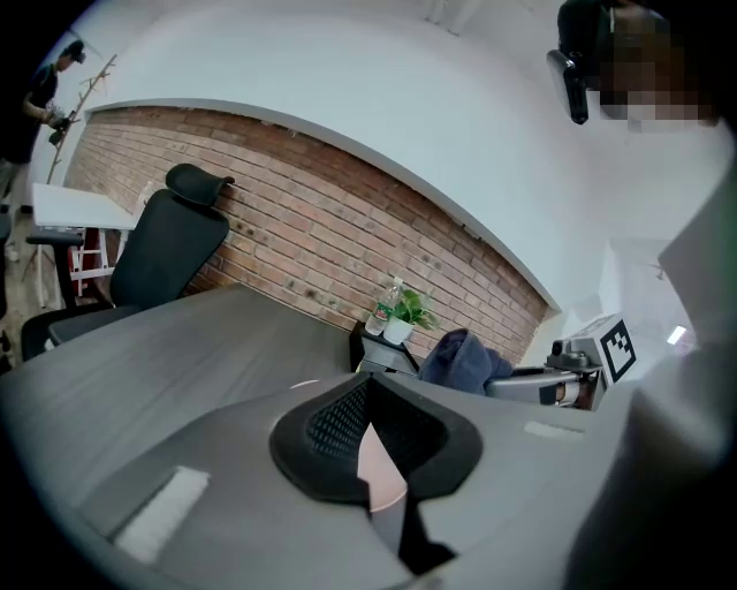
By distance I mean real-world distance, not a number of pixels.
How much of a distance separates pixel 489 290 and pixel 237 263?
124.8 cm

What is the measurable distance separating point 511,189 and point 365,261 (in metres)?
0.769

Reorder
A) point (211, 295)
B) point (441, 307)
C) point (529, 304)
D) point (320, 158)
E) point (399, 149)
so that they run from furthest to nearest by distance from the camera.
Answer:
point (529, 304) > point (441, 307) > point (320, 158) > point (399, 149) > point (211, 295)

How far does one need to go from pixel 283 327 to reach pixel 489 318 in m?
1.037

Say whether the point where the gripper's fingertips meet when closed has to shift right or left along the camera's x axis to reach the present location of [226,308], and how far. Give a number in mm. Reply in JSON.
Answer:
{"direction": "left", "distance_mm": 431}

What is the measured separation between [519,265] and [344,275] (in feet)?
2.891

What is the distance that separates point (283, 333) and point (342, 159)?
711mm

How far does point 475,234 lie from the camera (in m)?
0.748

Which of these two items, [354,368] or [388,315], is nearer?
[354,368]

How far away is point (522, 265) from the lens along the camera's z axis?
2.341 ft

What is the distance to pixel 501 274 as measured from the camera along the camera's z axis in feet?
2.774

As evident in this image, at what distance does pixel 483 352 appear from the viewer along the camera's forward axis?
0.488ft

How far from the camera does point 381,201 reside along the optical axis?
0.685 metres

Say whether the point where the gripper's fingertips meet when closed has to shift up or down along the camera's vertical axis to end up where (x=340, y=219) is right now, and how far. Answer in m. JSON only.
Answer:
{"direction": "up", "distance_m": 0.339}

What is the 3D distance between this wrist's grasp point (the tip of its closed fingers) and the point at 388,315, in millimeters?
514

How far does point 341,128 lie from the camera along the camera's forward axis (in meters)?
0.483

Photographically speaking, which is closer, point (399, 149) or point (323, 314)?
point (399, 149)

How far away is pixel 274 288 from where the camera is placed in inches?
26.54

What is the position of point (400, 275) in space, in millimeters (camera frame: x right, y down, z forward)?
(136, -61, 751)

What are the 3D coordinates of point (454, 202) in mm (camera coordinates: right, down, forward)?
(331, -340, 594)

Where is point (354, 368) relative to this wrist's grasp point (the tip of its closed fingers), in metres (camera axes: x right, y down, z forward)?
(-0.051, 0.172, 0.362)

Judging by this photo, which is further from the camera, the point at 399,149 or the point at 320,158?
the point at 320,158

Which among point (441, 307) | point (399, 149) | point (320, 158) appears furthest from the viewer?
point (441, 307)

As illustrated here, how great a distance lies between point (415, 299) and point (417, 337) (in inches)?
10.90

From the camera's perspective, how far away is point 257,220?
2.024ft

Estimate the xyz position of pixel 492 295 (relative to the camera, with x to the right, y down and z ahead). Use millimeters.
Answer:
(691, 33, 856)

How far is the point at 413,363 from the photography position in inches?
21.59
